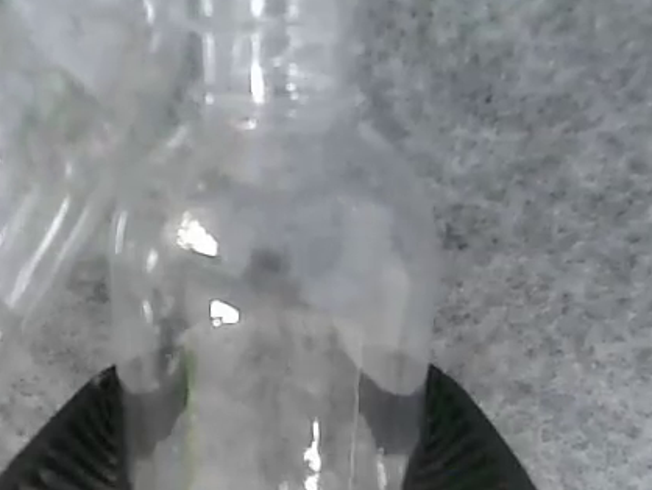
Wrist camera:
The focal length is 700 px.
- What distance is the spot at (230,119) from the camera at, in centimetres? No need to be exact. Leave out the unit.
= 10
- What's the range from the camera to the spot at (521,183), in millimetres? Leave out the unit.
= 110
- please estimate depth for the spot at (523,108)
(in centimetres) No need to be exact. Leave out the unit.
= 11
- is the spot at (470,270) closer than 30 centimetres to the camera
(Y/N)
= Y
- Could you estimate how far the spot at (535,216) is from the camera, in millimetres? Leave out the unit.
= 112
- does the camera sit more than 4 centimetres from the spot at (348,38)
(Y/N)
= Y
